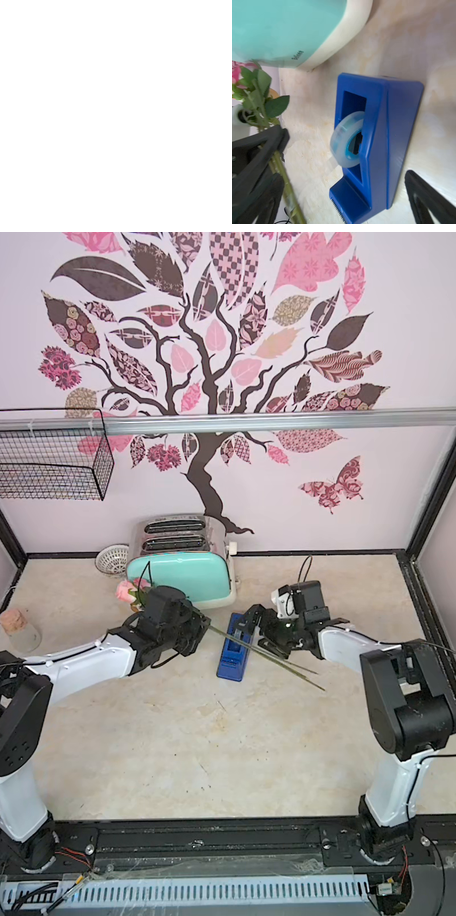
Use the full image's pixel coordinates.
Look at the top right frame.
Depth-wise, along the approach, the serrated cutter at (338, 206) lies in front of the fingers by 13 millimetres.
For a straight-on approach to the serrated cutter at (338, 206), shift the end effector 6 millimetres left and 61 millimetres down.
